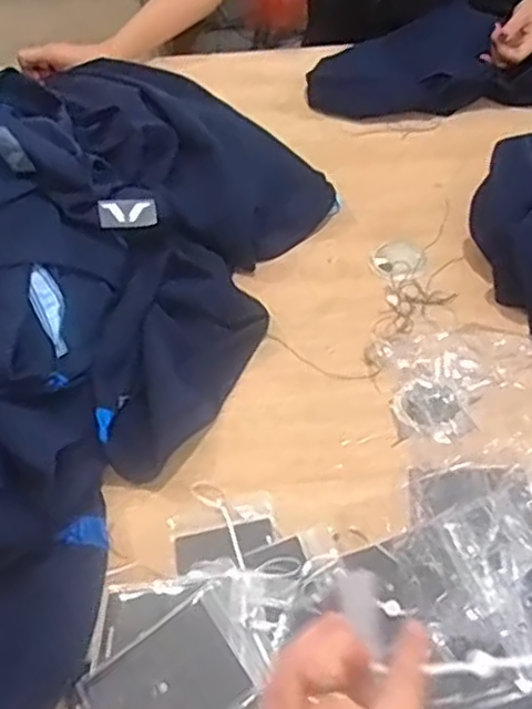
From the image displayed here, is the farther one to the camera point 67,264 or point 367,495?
point 67,264

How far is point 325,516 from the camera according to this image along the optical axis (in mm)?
635

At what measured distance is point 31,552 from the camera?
23.76 inches

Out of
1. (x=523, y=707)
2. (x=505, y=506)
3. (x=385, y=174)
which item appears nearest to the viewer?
(x=523, y=707)

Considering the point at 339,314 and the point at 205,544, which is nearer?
the point at 205,544

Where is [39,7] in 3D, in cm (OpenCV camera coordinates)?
(-57.8, -88.8, 190.5)

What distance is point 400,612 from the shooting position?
0.563m

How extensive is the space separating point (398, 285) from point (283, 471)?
0.252m

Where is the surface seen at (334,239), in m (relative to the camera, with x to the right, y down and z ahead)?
(0.078, -0.131, 0.847)

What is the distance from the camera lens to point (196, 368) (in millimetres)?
721

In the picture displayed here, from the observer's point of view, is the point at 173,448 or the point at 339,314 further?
the point at 339,314

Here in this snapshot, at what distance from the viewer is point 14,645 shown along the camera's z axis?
0.572 metres

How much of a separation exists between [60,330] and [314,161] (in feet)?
1.314

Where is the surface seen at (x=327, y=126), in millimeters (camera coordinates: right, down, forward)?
(81, -300, 972)

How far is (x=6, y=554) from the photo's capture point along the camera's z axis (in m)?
0.590

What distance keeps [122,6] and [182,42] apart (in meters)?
0.408

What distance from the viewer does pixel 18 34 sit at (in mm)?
1957

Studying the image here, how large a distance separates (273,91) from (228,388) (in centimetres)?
49.9

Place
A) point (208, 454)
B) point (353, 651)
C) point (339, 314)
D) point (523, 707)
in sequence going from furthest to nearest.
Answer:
point (339, 314), point (208, 454), point (523, 707), point (353, 651)

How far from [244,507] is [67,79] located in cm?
58.9

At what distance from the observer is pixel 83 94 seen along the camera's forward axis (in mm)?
867

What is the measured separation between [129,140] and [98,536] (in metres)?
0.417

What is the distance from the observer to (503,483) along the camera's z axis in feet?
2.030
